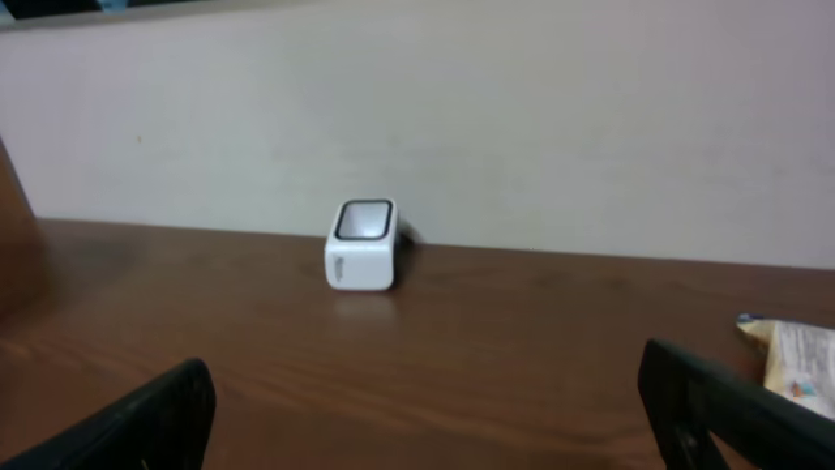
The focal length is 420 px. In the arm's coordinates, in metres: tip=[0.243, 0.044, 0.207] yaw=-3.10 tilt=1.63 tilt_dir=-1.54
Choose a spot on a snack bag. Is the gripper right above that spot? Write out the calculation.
Snack bag: at (796, 359)
Where the gripper would land: below the picture
Offset right in the picture ~ 0.301 m
Offset up in the picture ~ 0.203 m
Picture right, in the arm's axes = (cos(yaw), sin(yaw)) = (cos(-3.10), sin(-3.10)) = (-0.999, -0.042)
Picture up, in the arm's axes = (-sin(yaw), cos(yaw)) = (0.042, -0.999)
Move = offset right * picture right + offset up * picture up = 0.301 * (-0.999, -0.042) + 0.203 * (0.042, -0.999) = (-0.292, -0.215) m
Target = tip + move = (0.243, 0.044) + (-0.292, -0.215) = (-0.049, -0.171) m
Distance to move = sqrt((-0.292)**2 + (-0.215)**2) = 0.363 m
Lined up (within 0.02 m)? 0.363 >= 0.02, so no
